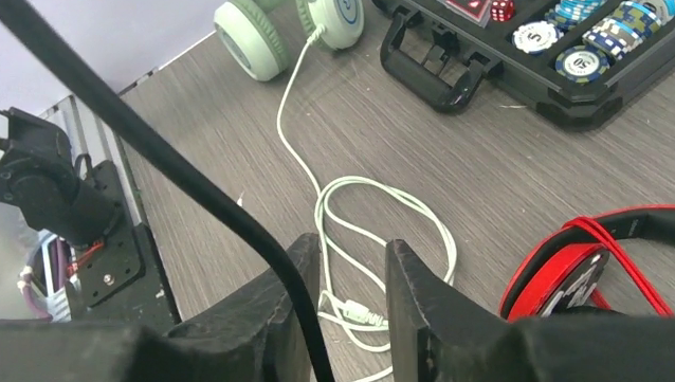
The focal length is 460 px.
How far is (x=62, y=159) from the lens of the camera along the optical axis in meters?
0.458

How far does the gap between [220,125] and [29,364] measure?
22.01 inches

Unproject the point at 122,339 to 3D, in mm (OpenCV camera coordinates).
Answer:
(-16, 11, 35)

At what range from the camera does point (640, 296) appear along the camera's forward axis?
30.7 cm

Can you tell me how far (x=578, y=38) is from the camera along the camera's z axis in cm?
38.3

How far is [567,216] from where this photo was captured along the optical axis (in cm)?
35.6

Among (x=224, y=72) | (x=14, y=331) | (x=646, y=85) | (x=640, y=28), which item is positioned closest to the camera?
(x=14, y=331)

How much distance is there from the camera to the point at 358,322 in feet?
1.217

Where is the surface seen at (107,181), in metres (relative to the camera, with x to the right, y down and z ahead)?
(-0.282, -0.012, 0.574)

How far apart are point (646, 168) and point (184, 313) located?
16.70 inches

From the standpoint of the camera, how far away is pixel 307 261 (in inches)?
4.80

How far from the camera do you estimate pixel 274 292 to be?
0.097 m

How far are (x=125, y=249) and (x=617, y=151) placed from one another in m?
0.488

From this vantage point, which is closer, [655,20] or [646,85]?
[655,20]

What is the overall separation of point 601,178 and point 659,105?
0.089 meters

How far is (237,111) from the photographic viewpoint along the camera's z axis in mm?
574

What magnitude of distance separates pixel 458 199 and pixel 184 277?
0.914 ft

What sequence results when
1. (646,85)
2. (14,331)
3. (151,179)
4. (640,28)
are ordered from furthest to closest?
(151,179)
(646,85)
(640,28)
(14,331)

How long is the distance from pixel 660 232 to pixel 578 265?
104 millimetres

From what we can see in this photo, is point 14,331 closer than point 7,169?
Yes

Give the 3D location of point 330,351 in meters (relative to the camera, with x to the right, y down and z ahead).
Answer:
(-0.005, 0.129, 0.367)

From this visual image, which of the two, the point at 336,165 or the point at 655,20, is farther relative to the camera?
the point at 336,165

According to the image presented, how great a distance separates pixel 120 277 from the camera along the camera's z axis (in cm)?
48.0
